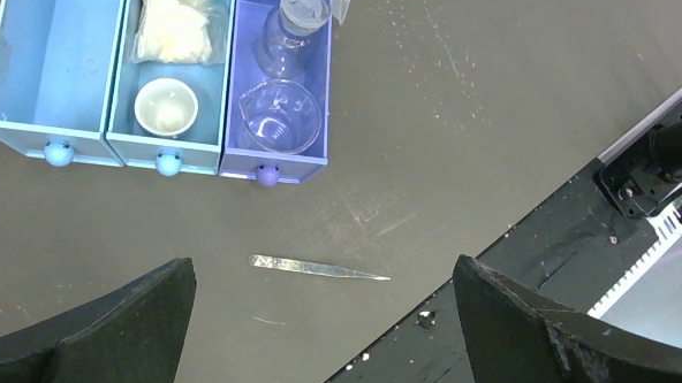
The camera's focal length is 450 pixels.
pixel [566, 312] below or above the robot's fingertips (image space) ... below
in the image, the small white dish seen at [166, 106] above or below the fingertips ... above
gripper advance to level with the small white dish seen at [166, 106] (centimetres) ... 19.9
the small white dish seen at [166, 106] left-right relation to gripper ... left
